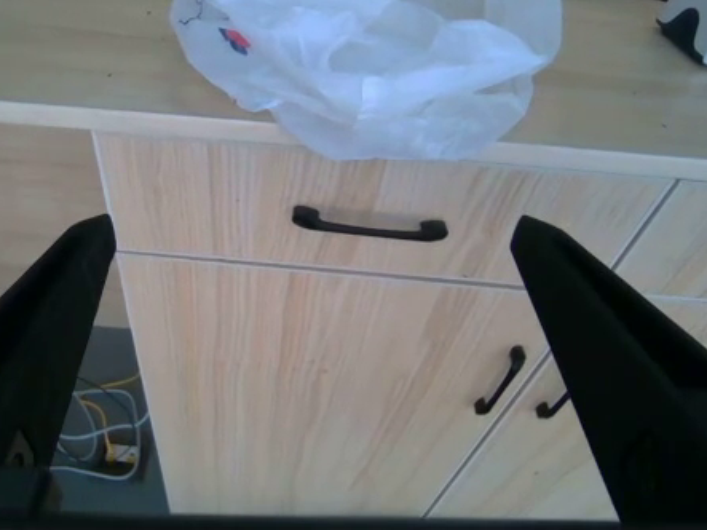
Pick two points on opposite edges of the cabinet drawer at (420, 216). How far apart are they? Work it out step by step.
Actual span: about 43.4 cm
Edge pixels: (109, 190), (631, 235)
Span in the image = sqrt((631 - 109)^2 + (235 - 190)^2) = 524 px
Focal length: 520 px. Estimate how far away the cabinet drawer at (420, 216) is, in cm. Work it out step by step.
Depth = focal length * actual span / span in the image = 520 * 43.4 / 524 = 43.1 cm
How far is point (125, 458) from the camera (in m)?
1.093
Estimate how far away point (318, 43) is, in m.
0.306
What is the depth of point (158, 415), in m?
0.694
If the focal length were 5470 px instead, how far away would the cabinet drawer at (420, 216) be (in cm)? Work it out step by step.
Depth = focal length * actual span / span in the image = 5470 * 43.4 / 524 = 453.0 cm
